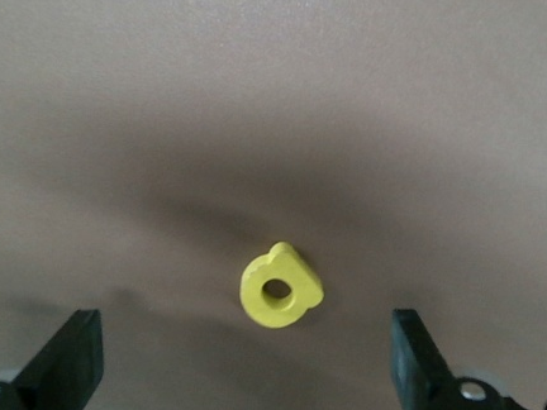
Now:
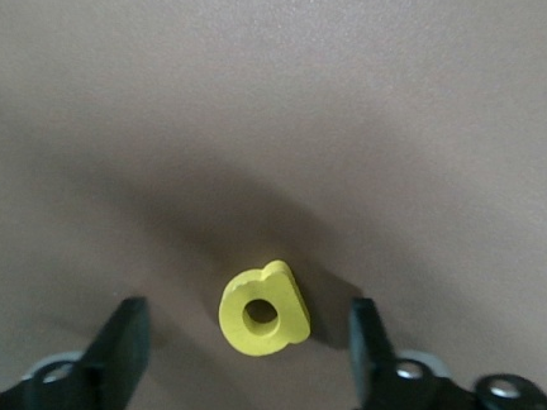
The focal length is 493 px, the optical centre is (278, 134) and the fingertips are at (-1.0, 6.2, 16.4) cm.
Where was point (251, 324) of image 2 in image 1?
[272, 301]
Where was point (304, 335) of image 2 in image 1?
[319, 299]
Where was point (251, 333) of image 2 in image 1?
[273, 309]
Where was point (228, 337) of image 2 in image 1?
[255, 317]
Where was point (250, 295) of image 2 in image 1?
[263, 278]
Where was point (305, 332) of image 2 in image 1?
[319, 296]
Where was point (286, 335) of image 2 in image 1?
[304, 303]
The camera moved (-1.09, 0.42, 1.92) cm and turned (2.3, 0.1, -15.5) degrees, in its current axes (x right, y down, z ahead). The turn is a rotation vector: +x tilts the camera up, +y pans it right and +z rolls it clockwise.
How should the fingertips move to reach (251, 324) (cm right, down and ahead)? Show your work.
In image 1: (272, 301)
Lens distortion: small
With the camera's turn undone = (272, 301) rotated by (-2.3, -0.1, 15.5) degrees = (223, 315)
Parallax in x = 223 − 251 = -28 px
Pixels from centre = 223 − 278 = -55 px
Depth = (focal length × move right − pixels from centre × move ahead) / parallax = (493 × (-1.09) − (-55) × 1.92) / (-28) = (-537.37 − (-105.6)) / (-28) = -431.77 / (-28) = 15.4 cm
Right of the camera = (x − centre x) × depth / focal length = (251 − 278) × 15.4 / 493 = -0.8 cm
Down from the camera = (y − centre y) × depth / focal length = (324 − 134) × 15.4 / 493 = 5.9 cm
Offset = (right, down, depth) − fingertips = (-0.8, 5.9, 15.4) − (-1.0, 6.2, 16.4) = (0.2, -0.3, -1.0) cm
Would closing now pinch that exact spot? yes
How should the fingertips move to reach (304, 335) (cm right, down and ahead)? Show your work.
In image 1: (319, 299)
Lens distortion: small
With the camera's turn undone = (319, 299) rotated by (-2.3, -0.1, 15.5) degrees = (270, 326)
Parallax in x = 270 − 304 = -34 px
Pixels from centre = 270 − 278 = -8 px
Depth = (focal length × move right − pixels from centre × move ahead) / parallax = (493 × (-1.09) − (-8) × 1.92) / (-34) = (-537.37 − (-15.36)) / (-34) = -522.01 / (-34) = 15.4 cm
Right of the camera = (x − centre x) × depth / focal length = (304 − 278) × 15.4 / 493 = 0.8 cm
Down from the camera = (y − centre y) × depth / focal length = (335 − 134) × 15.4 / 493 = 6.3 cm
Offset = (right, down, depth) − fingertips = (0.8, 6.3, 15.4) − (-1.0, 6.2, 16.4) = (1.8, 0.1, -1.0) cm
Would closing now pinch that exact spot? yes
